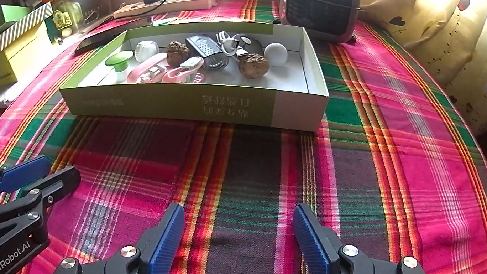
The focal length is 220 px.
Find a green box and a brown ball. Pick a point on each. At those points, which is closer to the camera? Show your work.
Green box: at (298, 107), depth ~ 14.8 cm
Brown ball: at (253, 65), depth ~ 19.3 cm
Comparison: 14.8 < 19.3
Closer to the camera: green box
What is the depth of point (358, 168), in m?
0.14
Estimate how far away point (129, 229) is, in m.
0.12
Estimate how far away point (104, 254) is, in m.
0.11
